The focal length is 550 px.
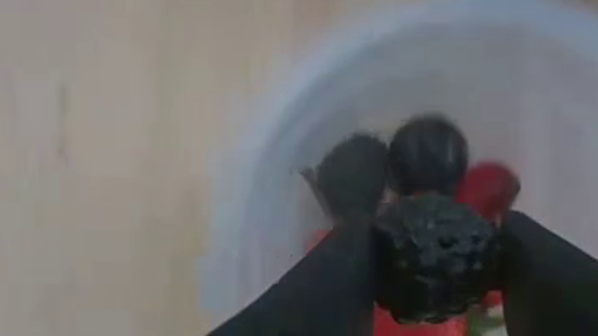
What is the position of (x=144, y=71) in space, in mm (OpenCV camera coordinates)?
(-49, -31, 188)

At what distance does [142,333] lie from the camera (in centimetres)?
18.1

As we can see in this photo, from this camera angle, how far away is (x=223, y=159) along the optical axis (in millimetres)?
185

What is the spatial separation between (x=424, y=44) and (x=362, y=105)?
2.9 centimetres

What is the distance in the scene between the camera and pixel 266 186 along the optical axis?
0.597ft

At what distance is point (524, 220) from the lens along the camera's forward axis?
95 mm

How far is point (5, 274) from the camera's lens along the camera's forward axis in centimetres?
18.3

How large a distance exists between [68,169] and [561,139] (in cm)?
16.4

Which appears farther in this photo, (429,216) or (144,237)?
(144,237)

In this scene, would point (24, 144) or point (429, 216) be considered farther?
point (24, 144)

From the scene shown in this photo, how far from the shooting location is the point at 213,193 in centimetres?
18.4

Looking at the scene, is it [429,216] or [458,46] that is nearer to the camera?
[429,216]

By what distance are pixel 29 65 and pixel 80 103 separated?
0.020 metres

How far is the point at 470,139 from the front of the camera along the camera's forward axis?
0.185 metres

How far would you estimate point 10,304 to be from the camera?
18.2 cm

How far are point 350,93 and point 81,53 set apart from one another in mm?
88

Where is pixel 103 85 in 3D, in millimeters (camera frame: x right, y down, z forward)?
(-62, -27, 187)

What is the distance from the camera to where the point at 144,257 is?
0.183 metres

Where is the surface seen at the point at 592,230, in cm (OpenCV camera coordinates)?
(10.2, 2.2, 18.2)

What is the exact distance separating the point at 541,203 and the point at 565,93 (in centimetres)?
4.0

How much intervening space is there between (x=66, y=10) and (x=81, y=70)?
0.020m
